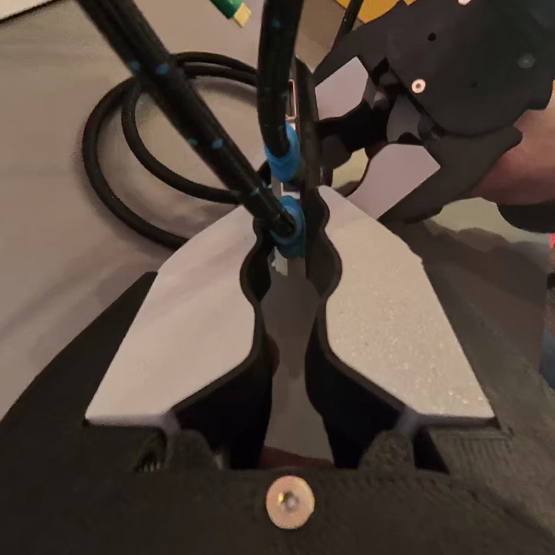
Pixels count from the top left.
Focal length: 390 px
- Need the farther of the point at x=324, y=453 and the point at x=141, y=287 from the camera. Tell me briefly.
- Farther: the point at x=324, y=453
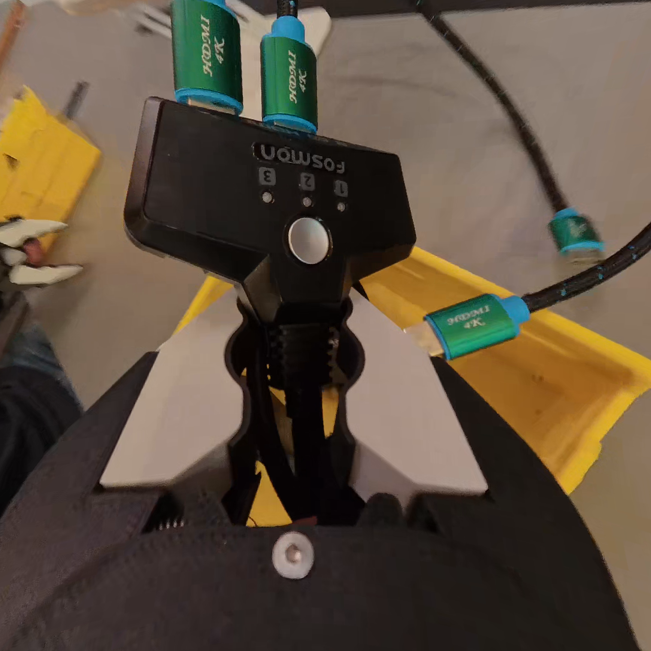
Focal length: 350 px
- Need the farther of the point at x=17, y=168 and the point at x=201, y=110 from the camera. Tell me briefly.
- Farther: the point at x=17, y=168
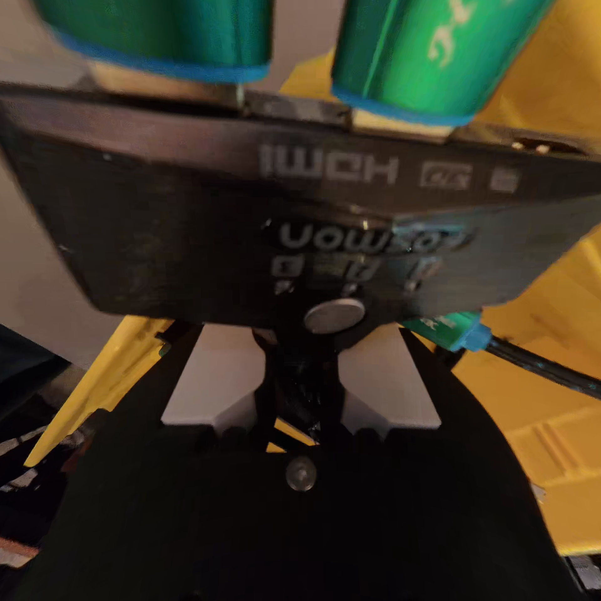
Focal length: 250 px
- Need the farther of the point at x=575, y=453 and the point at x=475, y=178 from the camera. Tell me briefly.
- Farther: the point at x=575, y=453
